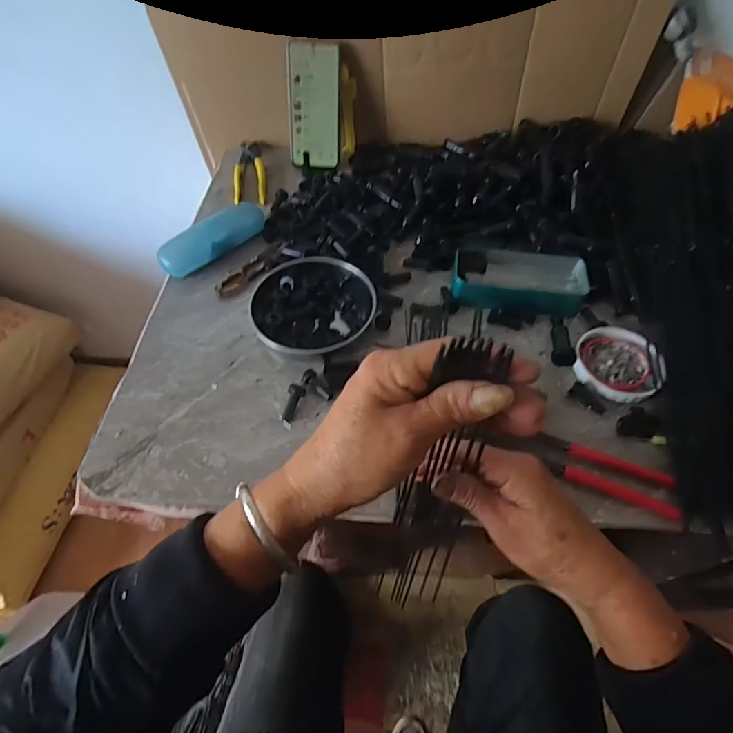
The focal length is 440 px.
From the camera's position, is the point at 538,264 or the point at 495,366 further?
the point at 538,264

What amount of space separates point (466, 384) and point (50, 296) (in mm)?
1316

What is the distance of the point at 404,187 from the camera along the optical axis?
2.136ft

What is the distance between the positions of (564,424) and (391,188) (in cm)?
41.7

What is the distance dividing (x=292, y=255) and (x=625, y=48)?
54.2 cm

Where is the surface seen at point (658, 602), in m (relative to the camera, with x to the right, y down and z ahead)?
(0.175, 0.142, 0.264)

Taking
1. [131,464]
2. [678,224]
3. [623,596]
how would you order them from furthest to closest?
[678,224], [131,464], [623,596]

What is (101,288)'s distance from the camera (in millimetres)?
1263

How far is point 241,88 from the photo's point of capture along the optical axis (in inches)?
29.78

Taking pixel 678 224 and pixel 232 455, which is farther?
pixel 678 224

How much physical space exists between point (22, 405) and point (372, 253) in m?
0.940

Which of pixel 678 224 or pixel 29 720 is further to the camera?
pixel 678 224

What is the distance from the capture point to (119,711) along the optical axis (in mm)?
204

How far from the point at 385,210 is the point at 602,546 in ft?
1.642

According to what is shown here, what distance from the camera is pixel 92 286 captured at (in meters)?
1.245

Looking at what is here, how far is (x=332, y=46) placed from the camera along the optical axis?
0.636m

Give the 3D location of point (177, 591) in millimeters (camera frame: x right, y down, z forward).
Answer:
(-92, 109, 213)

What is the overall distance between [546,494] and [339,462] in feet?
0.466

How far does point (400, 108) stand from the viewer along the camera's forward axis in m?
0.708

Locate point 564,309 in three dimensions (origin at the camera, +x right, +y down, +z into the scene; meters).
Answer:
(0.231, -0.066, 0.514)

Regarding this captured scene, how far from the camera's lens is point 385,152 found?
735 mm

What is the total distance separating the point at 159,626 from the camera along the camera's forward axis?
0.682 feet

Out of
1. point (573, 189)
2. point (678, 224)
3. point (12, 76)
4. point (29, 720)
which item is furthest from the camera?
point (12, 76)
